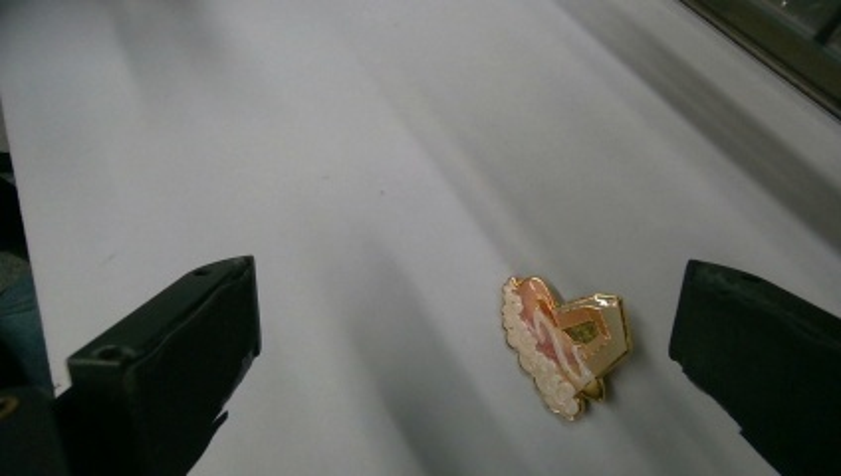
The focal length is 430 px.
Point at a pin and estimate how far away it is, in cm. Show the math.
Position in the image: (568, 336)
Endpoints: (514, 349), (629, 349)
Size in pixels = 629 - 514 = 115 px
True size: about 2.9 cm
Distance from the camera = focal length * true size / size in pixels = 430 * 2.9 / 115 = 10.8 cm
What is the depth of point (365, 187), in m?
0.147
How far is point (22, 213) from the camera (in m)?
0.179
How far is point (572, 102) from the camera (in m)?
0.141
